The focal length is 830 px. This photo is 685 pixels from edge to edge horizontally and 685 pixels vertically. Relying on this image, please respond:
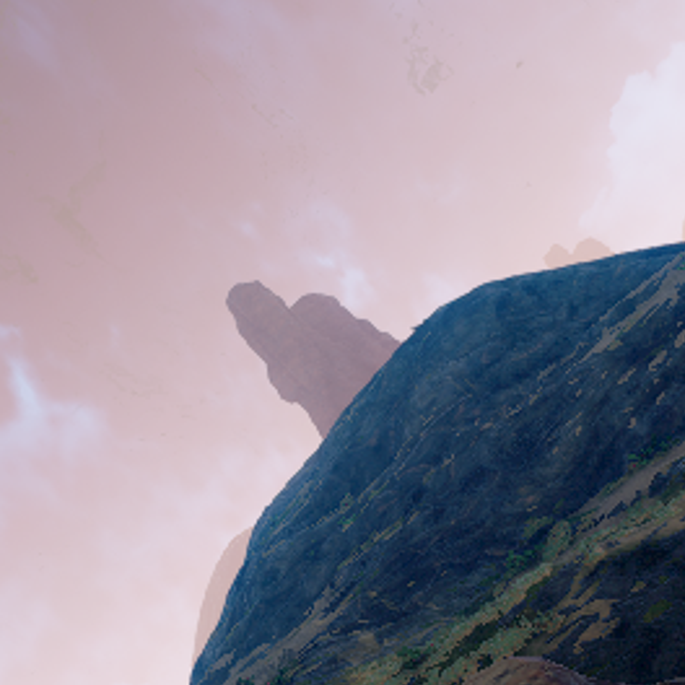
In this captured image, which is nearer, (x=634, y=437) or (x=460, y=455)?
(x=634, y=437)

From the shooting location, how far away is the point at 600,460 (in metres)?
27.0

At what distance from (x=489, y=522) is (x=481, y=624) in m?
11.3

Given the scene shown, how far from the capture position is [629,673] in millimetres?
12484

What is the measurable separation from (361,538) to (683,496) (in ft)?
62.7

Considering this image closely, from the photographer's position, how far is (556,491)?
2761 centimetres

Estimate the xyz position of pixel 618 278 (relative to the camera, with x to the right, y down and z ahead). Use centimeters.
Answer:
(1323, -254, 4392)

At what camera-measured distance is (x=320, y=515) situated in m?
43.9

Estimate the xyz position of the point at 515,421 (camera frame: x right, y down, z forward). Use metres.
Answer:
(6.63, 3.36, 33.49)

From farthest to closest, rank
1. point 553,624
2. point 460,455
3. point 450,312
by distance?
1. point 450,312
2. point 460,455
3. point 553,624

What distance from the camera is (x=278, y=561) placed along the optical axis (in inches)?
1555

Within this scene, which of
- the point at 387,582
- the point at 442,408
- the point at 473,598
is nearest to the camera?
the point at 473,598

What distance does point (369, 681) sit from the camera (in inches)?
740

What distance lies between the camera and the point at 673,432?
79.2ft

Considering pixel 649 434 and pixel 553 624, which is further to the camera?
pixel 649 434

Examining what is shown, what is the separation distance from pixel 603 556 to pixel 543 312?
28642 millimetres

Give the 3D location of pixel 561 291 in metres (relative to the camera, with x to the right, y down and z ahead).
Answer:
(11.11, -2.07, 46.11)

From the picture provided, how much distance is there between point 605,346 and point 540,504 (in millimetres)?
8658

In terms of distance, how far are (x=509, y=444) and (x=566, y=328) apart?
11055mm

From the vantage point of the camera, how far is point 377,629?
999 inches

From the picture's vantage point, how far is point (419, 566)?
28.6 metres

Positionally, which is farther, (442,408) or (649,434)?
(442,408)

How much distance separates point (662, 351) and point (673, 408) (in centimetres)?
405
